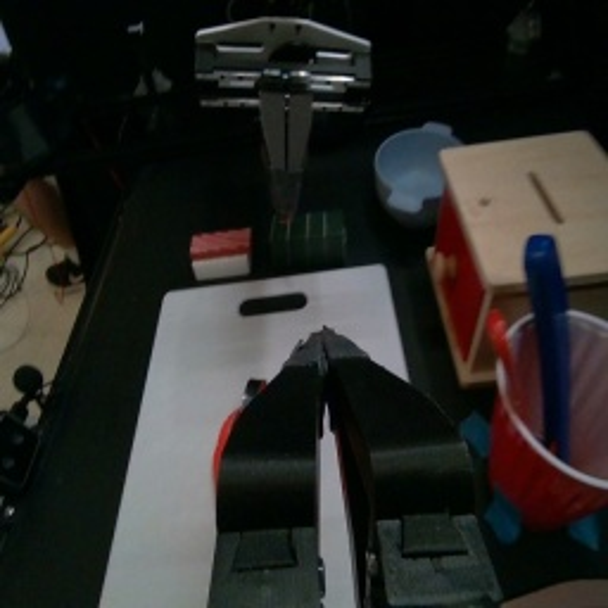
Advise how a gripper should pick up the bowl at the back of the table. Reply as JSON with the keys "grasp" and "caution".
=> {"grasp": "pinch the rim from above with one finger inside and one outside", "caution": "avoid bumping the wooden box beside it"}
Depth difference? the spot at pixel (x=355, y=150) vs. the board at (x=238, y=357).
=> Approx. 200 mm.
Give an estimate of the distance between the spot at pixel (x=473, y=162) and the board at (x=238, y=357).
=> Approx. 286 mm.
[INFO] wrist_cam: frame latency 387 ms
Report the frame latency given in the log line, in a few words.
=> 387 ms
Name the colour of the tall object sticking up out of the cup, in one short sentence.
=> The tall object in the cup is blue.
How far back from the spot at pixel (x=431, y=466) is the spot at pixel (x=331, y=566) along the optical axis?
=> Approx. 206 mm.
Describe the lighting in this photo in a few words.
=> Dim, with dark surroundings
